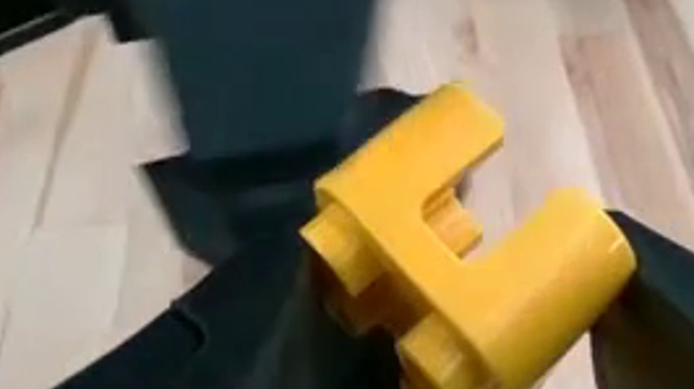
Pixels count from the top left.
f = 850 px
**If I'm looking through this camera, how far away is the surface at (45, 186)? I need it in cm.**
41.5 cm

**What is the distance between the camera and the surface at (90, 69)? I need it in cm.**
45.9 cm

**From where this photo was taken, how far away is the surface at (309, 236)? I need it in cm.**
9.4 cm

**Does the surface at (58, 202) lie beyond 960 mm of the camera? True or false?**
False

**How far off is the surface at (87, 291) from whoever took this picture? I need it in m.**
0.381 m

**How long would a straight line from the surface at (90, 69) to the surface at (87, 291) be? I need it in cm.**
13.7 cm

